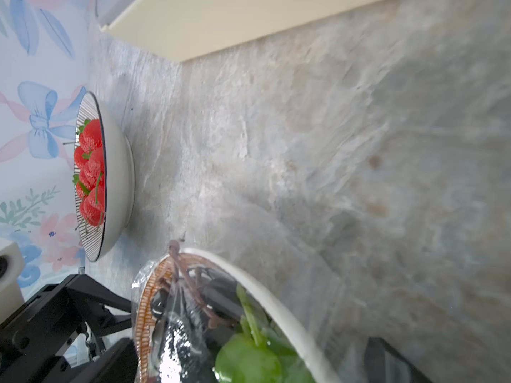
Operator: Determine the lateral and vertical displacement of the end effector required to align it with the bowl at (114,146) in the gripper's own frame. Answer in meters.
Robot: left by 0.151, up by 0.035
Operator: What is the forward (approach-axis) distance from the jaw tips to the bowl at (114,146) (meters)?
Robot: 0.192
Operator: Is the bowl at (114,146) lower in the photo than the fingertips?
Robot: no
